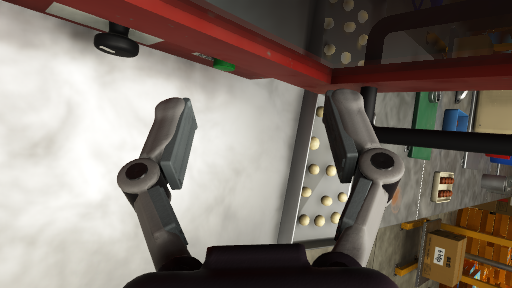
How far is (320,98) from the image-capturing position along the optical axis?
1.701ft

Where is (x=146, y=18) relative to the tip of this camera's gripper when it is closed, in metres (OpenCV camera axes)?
(-0.061, -0.059, 0.048)

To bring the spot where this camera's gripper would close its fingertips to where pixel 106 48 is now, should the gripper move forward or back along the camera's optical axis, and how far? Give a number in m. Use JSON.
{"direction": "forward", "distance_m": 0.107}

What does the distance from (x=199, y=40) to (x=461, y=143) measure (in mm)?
188

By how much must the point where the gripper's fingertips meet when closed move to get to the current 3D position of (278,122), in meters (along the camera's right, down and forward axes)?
(0.032, -0.022, 0.337)

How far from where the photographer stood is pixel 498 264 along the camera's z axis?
9.547 feet

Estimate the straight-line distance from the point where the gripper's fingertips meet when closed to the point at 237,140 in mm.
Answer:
286

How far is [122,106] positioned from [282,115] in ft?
0.769

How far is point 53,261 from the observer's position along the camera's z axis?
272 millimetres

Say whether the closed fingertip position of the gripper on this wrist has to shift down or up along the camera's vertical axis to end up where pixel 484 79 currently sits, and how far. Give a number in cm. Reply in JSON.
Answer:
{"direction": "up", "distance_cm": 3.2}

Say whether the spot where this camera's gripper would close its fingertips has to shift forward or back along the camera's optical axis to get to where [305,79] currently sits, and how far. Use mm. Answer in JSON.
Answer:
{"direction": "forward", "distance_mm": 148}

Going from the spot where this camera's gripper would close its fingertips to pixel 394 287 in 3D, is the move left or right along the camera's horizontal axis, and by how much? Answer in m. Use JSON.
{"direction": "right", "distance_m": 0.024}

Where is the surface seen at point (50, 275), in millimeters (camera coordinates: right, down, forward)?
(-181, 116, 271)

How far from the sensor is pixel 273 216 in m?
0.470

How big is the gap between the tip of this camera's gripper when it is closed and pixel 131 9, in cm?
9.6

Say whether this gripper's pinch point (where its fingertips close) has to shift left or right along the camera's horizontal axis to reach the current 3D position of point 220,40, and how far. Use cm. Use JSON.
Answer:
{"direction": "left", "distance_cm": 2.3}

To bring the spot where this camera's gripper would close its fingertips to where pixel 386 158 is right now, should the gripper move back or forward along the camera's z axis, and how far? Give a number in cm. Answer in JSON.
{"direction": "back", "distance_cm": 2.9}

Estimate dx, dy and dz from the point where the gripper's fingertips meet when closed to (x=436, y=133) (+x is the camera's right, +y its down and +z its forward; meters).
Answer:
(0.129, 0.002, 0.103)

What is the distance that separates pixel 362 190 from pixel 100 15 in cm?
16.9

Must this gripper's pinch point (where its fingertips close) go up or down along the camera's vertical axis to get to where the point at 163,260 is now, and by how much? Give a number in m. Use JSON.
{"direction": "down", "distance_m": 0.039}
